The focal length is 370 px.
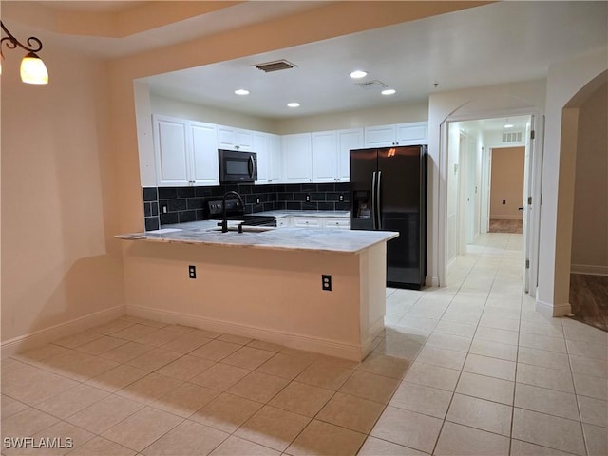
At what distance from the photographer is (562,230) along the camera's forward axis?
11.7 feet

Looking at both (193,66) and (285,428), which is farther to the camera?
(193,66)

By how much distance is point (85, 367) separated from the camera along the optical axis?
9.27 ft

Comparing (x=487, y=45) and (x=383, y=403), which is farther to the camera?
(x=487, y=45)

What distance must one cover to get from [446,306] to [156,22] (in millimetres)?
3832

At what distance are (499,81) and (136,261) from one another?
14.2ft

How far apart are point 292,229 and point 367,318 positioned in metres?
1.18

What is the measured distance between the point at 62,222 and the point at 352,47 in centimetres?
297

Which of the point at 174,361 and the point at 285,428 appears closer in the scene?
the point at 285,428

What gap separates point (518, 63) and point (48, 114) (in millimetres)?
4232

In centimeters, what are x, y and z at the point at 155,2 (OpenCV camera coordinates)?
(-115, -175, 287)

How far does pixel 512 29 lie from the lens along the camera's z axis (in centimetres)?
265

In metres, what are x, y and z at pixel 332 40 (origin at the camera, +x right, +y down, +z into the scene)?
(0.21, -1.38, 2.73)

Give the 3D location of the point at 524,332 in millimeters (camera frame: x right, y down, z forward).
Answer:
(1952, 928, 3270)

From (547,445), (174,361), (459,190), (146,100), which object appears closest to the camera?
(547,445)

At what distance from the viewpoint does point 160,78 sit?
3592mm

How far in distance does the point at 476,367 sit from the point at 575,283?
3110 mm

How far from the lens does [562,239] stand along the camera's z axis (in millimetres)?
3557

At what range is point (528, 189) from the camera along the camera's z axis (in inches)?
170

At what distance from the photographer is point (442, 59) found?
10.7ft

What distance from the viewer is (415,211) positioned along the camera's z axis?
4.56 meters

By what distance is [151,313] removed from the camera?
3814 millimetres

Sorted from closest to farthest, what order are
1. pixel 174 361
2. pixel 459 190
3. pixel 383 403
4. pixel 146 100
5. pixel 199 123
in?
1. pixel 383 403
2. pixel 174 361
3. pixel 146 100
4. pixel 199 123
5. pixel 459 190
